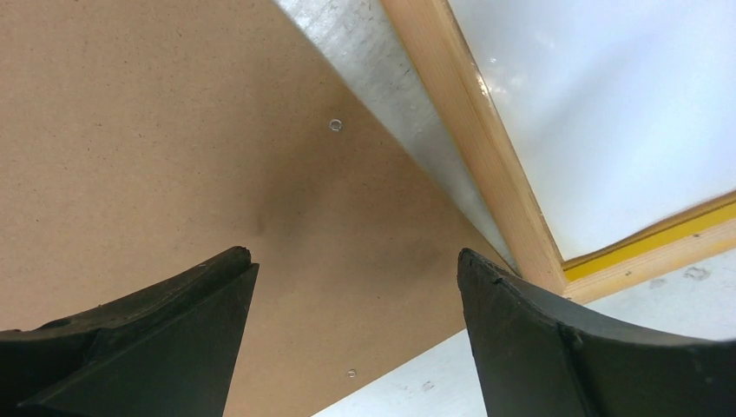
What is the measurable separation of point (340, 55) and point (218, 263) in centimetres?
8.2

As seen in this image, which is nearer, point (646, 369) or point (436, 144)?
point (646, 369)

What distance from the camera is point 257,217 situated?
0.161 m

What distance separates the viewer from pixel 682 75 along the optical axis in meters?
0.130

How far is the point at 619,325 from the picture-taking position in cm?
7.6

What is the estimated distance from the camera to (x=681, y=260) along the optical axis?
14.6 cm

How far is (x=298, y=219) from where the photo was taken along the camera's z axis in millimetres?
160

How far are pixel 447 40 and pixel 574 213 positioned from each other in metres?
0.087

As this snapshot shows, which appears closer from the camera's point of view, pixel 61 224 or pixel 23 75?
pixel 23 75

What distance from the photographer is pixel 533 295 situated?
9.4 centimetres

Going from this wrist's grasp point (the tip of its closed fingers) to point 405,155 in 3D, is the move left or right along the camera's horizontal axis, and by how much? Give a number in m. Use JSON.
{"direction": "right", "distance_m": 0.020}

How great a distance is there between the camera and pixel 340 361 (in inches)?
7.98

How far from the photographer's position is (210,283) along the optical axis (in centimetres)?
10.9

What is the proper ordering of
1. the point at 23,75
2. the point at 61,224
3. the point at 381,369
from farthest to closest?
the point at 381,369
the point at 61,224
the point at 23,75

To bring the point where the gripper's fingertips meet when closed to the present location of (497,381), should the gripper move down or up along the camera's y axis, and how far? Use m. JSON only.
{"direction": "down", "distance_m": 0.029}

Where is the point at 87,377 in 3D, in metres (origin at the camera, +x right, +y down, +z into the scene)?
(-0.047, 0.027, 0.062)

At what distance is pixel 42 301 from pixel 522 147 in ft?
0.787

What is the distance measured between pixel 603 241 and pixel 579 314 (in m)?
0.092

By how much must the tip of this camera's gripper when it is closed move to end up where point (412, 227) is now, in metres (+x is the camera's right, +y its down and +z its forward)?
(0.025, -0.011, 0.011)

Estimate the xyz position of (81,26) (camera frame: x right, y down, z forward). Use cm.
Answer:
(-9.7, -6.4, 12.7)

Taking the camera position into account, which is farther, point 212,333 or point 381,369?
point 381,369

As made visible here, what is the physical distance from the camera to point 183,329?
0.093 metres

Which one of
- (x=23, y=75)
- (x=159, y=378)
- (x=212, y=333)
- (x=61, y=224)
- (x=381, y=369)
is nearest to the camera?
(x=159, y=378)

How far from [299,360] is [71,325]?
0.145m

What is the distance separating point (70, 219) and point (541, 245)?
0.663ft

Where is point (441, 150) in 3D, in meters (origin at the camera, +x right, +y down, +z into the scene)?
(0.029, -0.024, 0.146)

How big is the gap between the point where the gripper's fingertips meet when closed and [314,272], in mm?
33
